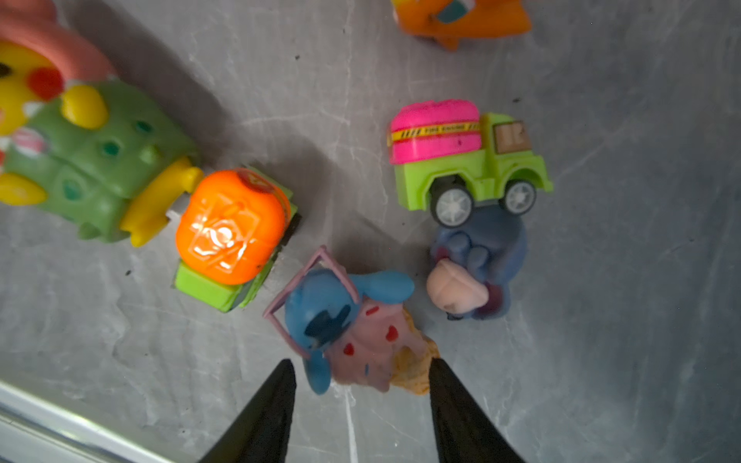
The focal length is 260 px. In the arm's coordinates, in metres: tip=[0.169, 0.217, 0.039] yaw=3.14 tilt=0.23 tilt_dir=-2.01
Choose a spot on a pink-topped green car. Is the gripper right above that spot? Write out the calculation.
Pink-topped green car: pixel (464, 159)
Spot straight below the gripper: (364, 374)
Gap right in the picture ≈ 0.032 m
Gap up in the picture ≈ 0.071 m
Picture right, in the arm's axes = (cos(yaw), sin(yaw)) = (cos(3.14), sin(3.14)) = (-1.000, 0.002)
Picture up, in the arm's axes = (-sin(yaw), cos(yaw)) = (-0.002, -1.000)
Move = gap right × picture right + gap up × picture up = 0.032 × (-1.000, 0.002) + 0.071 × (-0.002, -1.000) = (-0.032, -0.071) m
New position = tip + move = (0.169, 0.217) + (-0.032, -0.071) = (0.137, 0.146) m
Distance to move = √((-0.032)² + (-0.071)²) = 0.078 m
Lined up (within 0.02 m)? 0.078 ≥ 0.02, so no
